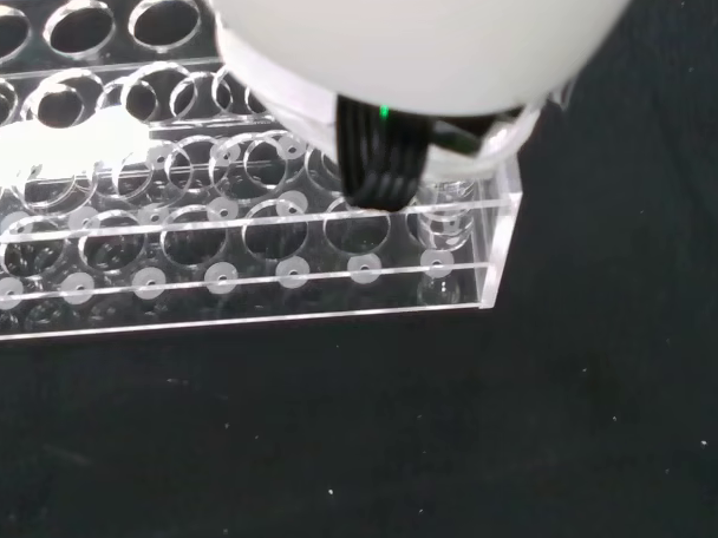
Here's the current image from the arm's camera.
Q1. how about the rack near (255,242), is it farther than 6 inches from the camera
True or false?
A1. true

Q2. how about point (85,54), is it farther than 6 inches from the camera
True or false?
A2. true

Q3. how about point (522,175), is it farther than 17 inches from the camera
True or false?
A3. false

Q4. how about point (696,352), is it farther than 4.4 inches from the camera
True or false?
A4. true

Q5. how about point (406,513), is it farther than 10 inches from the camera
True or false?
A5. false

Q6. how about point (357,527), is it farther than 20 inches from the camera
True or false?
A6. false

